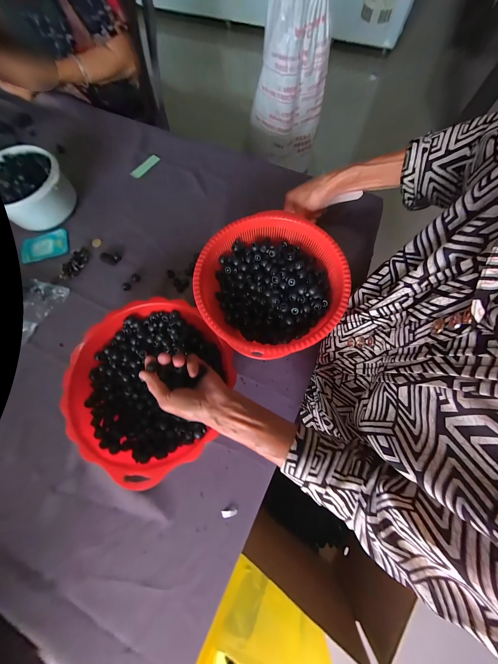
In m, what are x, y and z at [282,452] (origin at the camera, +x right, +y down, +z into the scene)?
(0.039, 0.141, 0.259)

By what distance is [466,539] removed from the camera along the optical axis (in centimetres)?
14.4

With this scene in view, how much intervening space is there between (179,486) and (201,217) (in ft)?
1.766

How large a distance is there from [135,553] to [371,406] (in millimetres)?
395

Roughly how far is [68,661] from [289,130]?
49.27 inches

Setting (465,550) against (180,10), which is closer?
(465,550)

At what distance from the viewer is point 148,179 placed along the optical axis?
1.695 feet

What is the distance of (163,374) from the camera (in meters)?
0.296

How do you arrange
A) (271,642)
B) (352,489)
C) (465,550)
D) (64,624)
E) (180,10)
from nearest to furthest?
(465,550), (352,489), (64,624), (271,642), (180,10)

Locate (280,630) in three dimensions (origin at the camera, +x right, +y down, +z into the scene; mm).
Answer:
(74, 704, 521)

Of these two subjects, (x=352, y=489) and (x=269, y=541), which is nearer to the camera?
(x=352, y=489)

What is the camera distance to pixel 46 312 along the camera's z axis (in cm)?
42.3

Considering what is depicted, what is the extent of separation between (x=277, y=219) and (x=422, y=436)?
0.352 meters

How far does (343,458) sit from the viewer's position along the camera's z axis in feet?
0.834

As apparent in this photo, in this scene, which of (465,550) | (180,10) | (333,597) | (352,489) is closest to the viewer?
(465,550)

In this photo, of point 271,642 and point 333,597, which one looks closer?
point 271,642

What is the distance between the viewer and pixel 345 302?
324mm

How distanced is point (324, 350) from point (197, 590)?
381 millimetres

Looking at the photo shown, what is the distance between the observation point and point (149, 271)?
45.7 cm

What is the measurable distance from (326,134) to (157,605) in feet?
7.755

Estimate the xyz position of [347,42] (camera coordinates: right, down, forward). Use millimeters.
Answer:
(577, -1694, 1292)

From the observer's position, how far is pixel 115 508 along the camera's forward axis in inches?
13.41

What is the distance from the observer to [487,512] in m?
0.133
